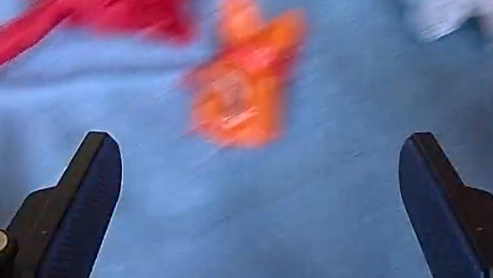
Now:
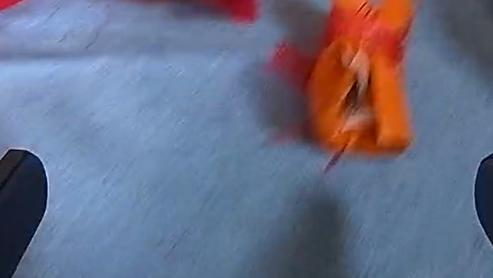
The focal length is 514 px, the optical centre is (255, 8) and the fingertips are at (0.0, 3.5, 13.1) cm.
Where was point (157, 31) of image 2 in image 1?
[126, 59]
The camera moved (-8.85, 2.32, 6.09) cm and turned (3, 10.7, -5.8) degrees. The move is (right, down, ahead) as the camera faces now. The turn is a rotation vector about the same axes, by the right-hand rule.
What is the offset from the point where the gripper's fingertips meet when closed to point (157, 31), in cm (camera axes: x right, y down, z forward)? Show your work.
Match in image 1: (126, 59)
Lens distortion: small
Without the rotation = (126, 59) rotated by (-3, -10.7, 5.8) degrees = (10, 71)
Shift in x = 10 - 157 = -147 px
Pixels from centre = 10 - 255 = -245 px
Depth = (focal length * move right - pixels from centre * move ahead) / shift = (514 * (-8.85) - (-245) * 6.09) / (-147) = (-4548.9 - (-1492.05)) / (-147) = -3056.85 / (-147) = 20.8 cm
Right of the camera = (x - centre x) * depth / focal length = (157 - 255) * 20.8 / 514 = -4.0 cm
Down from the camera = (y - centre y) * depth / focal length = (31 - 8) * 20.8 / 514 = 0.9 cm
Offset = (right, down, depth) - fingertips = (-4.0, 0.9, 20.8) - (0.0, 3.5, 13.1) = (-4.0, -2.6, 7.7) cm
If I closed now, would that point be between the fingertips? no
